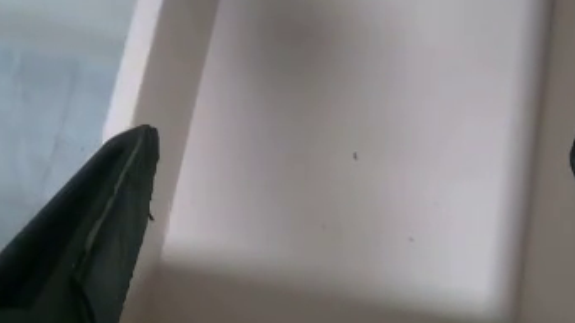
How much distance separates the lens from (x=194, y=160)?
1.663ft

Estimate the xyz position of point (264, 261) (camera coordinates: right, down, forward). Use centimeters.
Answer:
(-2.0, 9.0, 50.1)

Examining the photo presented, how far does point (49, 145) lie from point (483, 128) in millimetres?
710

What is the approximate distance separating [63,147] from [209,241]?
0.52 m

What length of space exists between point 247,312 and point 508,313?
0.23 m

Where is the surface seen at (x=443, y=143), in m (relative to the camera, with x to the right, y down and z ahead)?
(0.143, -0.016, 0.500)

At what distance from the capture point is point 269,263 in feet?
1.64

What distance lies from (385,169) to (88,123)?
59.1cm

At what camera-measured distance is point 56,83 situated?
0.94 metres

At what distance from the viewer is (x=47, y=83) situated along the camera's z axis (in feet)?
3.08

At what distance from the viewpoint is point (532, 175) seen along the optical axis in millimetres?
480

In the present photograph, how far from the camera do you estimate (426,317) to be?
475mm

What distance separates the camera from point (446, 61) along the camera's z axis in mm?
492

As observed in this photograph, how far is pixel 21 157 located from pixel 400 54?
0.69m

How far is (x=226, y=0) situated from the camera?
1.658ft

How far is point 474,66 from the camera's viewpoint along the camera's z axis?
19.30 inches

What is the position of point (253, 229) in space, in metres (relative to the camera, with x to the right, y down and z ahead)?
(-0.031, 0.062, 0.507)

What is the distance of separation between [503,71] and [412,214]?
0.15 m
